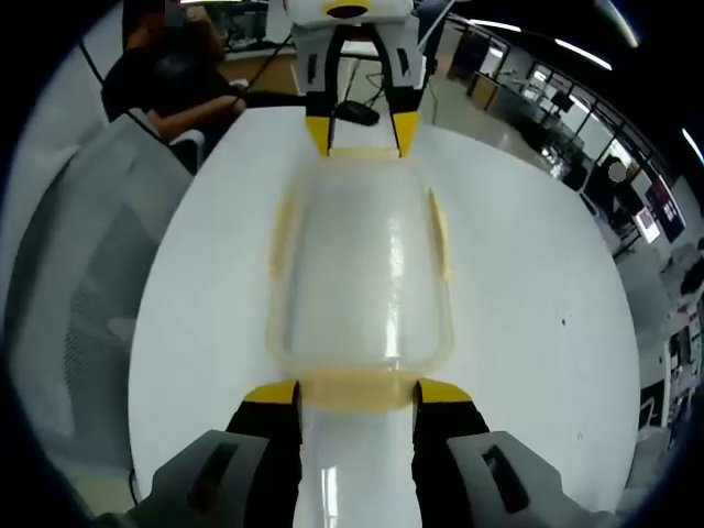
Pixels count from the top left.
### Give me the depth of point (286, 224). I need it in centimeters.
25.6

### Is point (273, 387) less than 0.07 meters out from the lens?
no

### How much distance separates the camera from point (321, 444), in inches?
6.2

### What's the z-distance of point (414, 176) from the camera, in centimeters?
33.9

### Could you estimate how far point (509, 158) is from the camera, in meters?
0.506

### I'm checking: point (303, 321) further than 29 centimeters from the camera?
no

